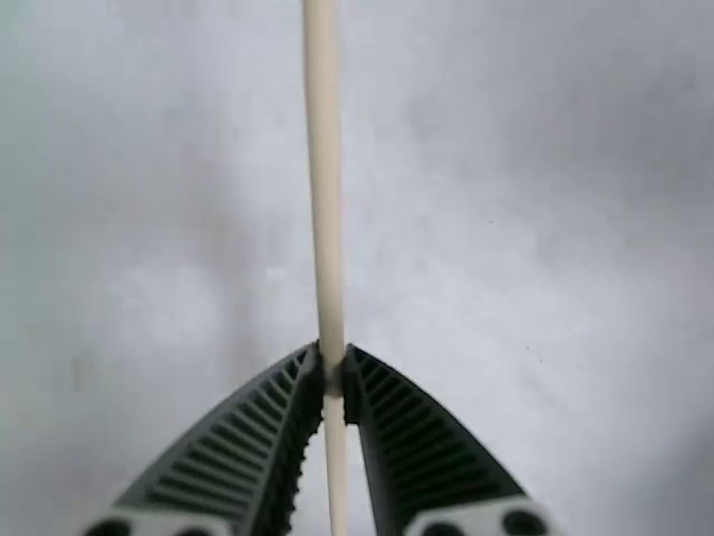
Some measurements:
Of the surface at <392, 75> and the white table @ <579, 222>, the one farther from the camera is the white table @ <579, 222>.
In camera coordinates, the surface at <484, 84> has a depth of 11.4 centimetres.
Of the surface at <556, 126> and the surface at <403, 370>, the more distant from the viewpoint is the surface at <403, 370>.
